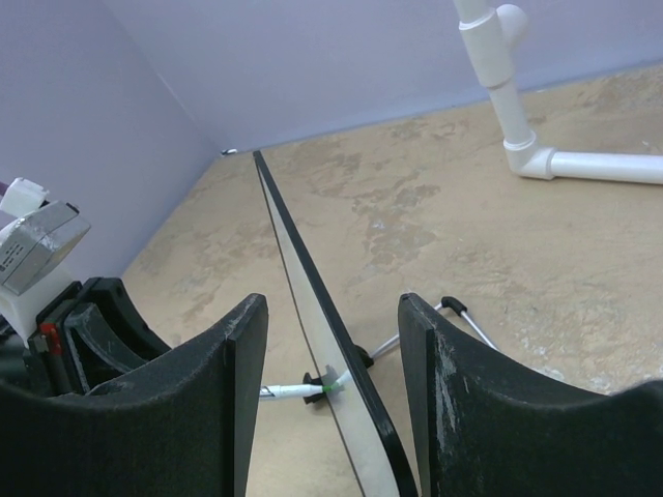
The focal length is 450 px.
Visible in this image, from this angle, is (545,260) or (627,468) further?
(545,260)

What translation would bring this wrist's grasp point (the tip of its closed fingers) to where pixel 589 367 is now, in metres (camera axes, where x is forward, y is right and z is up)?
(0.185, 0.195, -0.061)

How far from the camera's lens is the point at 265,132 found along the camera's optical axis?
3.120ft

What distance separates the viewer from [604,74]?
0.573m

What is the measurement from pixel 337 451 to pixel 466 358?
1.107ft

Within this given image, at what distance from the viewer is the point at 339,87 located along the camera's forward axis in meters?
0.792

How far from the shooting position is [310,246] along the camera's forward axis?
616 millimetres

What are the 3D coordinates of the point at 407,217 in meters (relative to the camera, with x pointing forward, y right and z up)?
(0.554, 0.094, 0.037)

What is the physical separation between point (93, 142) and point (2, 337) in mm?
671

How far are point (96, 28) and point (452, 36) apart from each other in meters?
0.664

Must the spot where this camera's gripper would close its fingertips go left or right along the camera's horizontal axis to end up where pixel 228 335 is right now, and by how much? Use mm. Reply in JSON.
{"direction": "left", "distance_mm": 24}

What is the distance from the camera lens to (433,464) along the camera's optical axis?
3.85 inches

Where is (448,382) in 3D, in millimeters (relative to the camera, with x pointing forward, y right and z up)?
(86, 22, -26)

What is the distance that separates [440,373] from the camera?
0.092 m

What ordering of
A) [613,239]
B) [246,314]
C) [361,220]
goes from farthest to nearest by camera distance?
1. [361,220]
2. [613,239]
3. [246,314]

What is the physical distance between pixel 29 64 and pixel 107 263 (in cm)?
36.3

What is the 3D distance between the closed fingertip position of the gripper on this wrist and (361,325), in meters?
0.331

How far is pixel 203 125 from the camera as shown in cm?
101.9

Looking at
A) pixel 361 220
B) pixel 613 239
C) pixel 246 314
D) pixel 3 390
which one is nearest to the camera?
pixel 3 390

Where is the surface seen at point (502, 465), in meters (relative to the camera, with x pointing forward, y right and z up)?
(0.060, 0.023, -0.029)

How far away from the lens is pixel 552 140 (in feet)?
1.713

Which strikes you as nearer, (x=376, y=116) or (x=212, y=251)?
(x=212, y=251)

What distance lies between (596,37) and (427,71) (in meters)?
0.231

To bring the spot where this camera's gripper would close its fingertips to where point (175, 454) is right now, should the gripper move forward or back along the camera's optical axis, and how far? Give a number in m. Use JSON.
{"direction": "back", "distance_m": 0.084}

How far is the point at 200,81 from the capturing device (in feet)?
3.009

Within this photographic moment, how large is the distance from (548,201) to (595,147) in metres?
0.088

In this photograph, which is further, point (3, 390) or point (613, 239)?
point (613, 239)
